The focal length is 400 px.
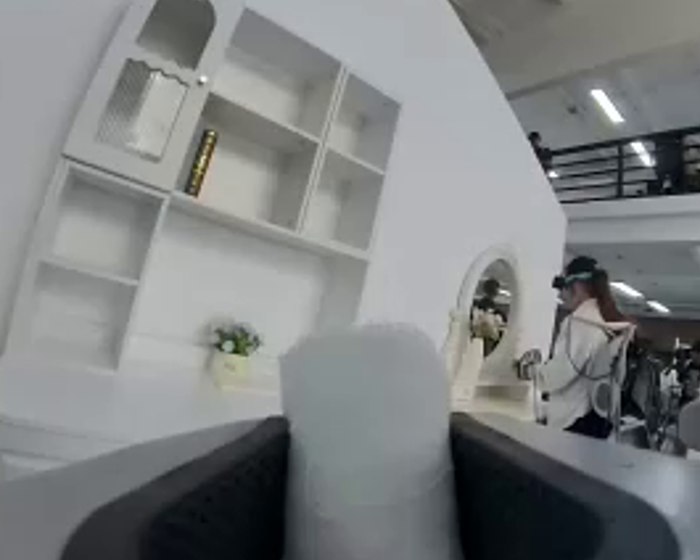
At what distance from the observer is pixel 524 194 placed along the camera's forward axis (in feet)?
7.76

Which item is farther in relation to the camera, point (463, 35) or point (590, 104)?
point (590, 104)

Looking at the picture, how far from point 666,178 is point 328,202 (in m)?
4.66

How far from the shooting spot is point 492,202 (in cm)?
216.4

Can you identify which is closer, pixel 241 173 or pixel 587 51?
pixel 241 173

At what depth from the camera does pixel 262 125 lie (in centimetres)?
117.6

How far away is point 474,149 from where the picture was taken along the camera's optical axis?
6.694 feet

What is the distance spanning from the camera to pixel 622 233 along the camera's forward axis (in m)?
3.94

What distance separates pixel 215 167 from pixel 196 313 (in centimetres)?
49.3

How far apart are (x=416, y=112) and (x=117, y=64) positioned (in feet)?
4.31

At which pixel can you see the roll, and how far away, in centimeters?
(371, 450), 8.9 centimeters

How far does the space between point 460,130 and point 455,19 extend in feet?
2.23

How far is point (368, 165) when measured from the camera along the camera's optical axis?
134.4cm

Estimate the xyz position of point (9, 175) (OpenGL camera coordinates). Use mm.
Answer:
(-971, 269, -915)

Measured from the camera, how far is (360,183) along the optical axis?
1.50m

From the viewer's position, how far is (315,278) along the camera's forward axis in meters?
1.55

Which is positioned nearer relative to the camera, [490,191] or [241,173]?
[241,173]

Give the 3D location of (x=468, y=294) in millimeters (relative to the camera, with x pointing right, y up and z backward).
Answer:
(619, -83, -2037)
